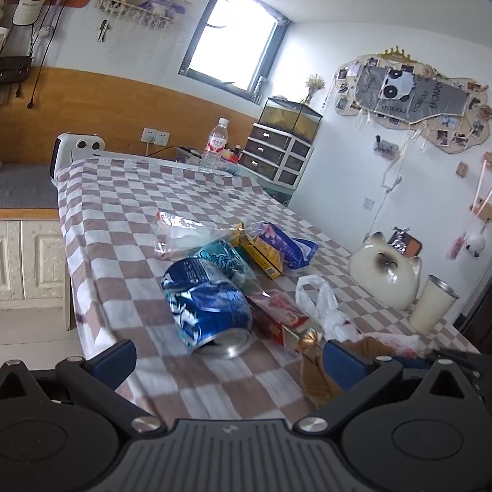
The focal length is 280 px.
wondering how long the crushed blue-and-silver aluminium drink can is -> 10.6 centimetres
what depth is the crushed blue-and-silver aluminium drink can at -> 22.2 centimetres
